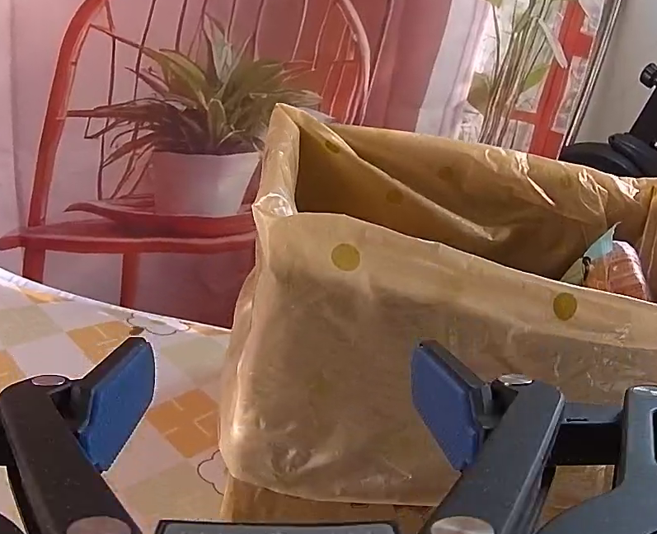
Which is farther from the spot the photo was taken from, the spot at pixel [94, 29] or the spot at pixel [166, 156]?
the spot at pixel [166, 156]
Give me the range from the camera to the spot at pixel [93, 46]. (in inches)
approx. 22.2 in
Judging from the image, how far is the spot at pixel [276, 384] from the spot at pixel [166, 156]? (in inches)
approx. 19.3 in
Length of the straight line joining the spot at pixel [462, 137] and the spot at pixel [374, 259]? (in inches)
approx. 30.4 in
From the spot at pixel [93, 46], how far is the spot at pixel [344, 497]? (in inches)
approx. 19.7 in
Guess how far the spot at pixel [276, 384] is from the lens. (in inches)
approx. 9.9 in
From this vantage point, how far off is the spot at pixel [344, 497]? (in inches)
approx. 11.0 in
